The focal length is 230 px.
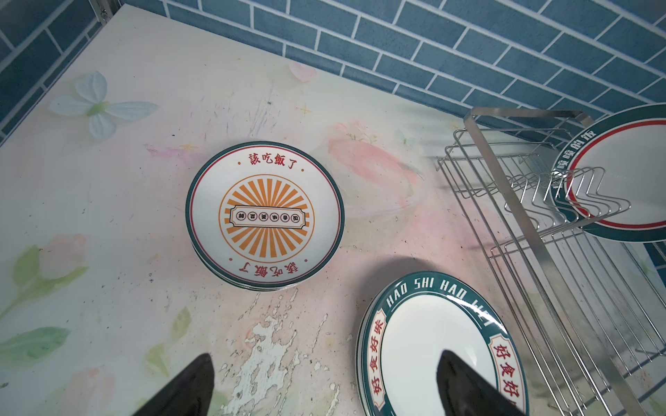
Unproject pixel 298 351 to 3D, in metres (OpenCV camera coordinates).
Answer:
(-0.028, 0.130, 0.263)

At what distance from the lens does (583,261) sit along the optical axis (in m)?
0.441

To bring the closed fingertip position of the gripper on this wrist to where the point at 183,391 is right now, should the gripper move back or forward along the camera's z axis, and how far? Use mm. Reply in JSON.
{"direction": "back", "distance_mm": 23}

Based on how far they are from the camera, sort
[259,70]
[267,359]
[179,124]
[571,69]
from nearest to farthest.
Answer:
[267,359] < [179,124] < [259,70] < [571,69]

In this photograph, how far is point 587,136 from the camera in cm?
39.7

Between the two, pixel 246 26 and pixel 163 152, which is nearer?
pixel 163 152

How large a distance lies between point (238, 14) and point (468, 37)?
0.424 meters

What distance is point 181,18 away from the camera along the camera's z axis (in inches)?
17.45

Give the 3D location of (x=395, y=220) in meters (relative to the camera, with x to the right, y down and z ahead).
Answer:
(0.112, -0.009, 0.367)

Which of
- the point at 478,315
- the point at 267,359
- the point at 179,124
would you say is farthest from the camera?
the point at 179,124

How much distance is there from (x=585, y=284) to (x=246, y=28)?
0.768 m

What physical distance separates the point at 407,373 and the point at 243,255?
0.776 ft

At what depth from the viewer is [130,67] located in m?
0.358

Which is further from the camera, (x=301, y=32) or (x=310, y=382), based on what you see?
(x=301, y=32)

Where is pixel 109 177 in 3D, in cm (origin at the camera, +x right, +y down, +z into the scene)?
(-26.3, -5.8, 28.6)

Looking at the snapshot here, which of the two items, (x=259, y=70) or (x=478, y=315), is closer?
(x=478, y=315)

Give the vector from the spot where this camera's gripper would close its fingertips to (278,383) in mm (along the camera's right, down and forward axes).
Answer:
(-47, 103, 153)

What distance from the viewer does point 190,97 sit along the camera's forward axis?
36.3 cm

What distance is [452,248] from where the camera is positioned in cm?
37.5

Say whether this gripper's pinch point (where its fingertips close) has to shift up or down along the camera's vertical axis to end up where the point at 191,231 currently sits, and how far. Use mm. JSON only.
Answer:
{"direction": "up", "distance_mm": 47}

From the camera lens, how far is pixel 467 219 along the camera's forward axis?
1.338 feet

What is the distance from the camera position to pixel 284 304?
0.915ft

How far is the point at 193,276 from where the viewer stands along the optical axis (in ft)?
0.875

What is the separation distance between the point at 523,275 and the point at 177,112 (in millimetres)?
602

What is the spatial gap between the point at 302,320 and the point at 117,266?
0.210m

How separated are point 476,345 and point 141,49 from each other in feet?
2.106

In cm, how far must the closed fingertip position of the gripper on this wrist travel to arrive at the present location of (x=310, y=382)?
19.4
